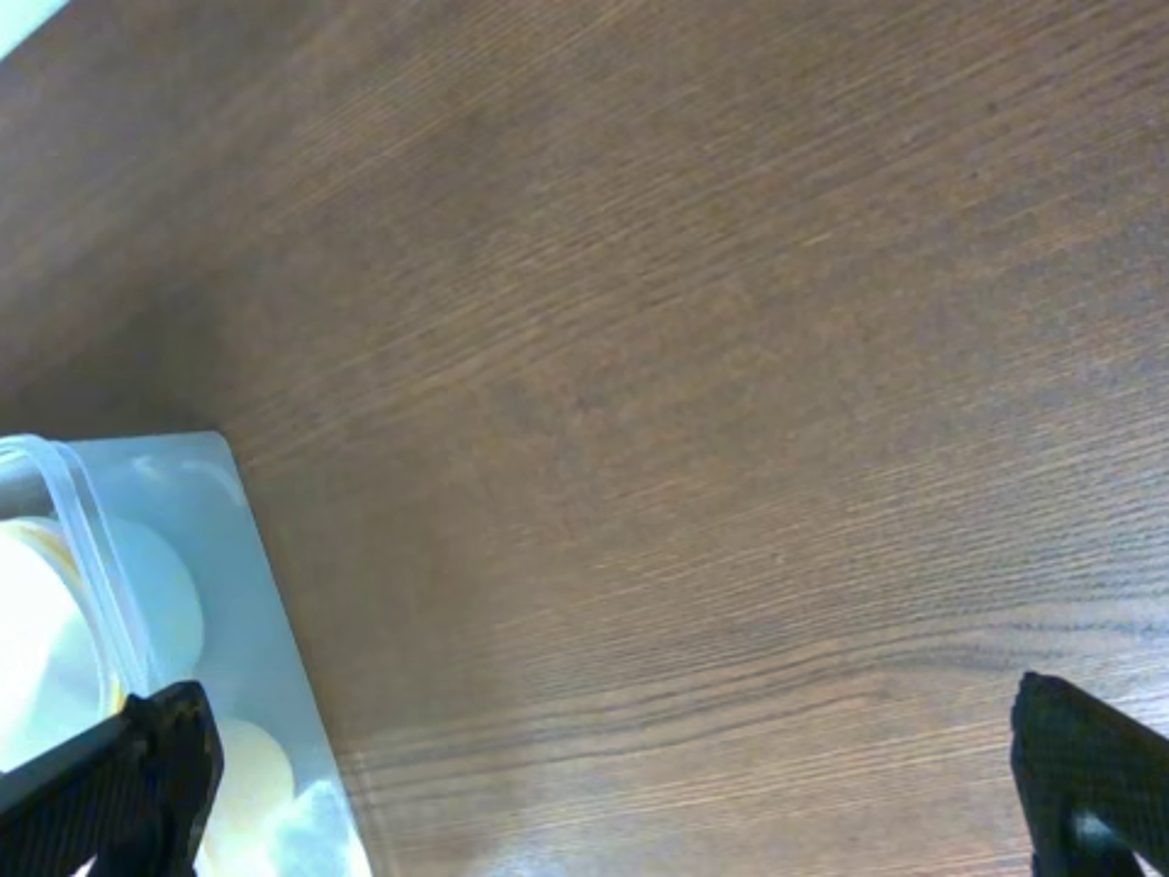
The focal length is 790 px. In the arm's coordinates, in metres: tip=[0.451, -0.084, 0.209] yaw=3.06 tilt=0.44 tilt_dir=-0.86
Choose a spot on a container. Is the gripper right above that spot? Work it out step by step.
Container: pixel (113, 486)
Going straight down, the gripper lands at: (782, 460)
Error right in the picture ≈ -0.256 m
Error up in the picture ≈ -0.014 m
Picture right, in the arm's axes = (cos(yaw), sin(yaw)) = (cos(3.06), sin(3.06)) = (-0.997, 0.082)
Picture up, in the arm's axes = (-sin(yaw), cos(yaw)) = (-0.082, -0.997)
Move = error right × picture right + error up × picture up = -0.256 × (-0.997, 0.082) + (-0.014) × (-0.082, -0.997) = (0.256, -0.007) m
New position = tip + move = (0.451, -0.084) + (0.256, -0.007) = (0.707, -0.091) m
Length of the move = √(0.256² + (-0.007)²) = 0.256 m
Lined up (within 0.02 m)? 0.256 ≥ 0.02, so no
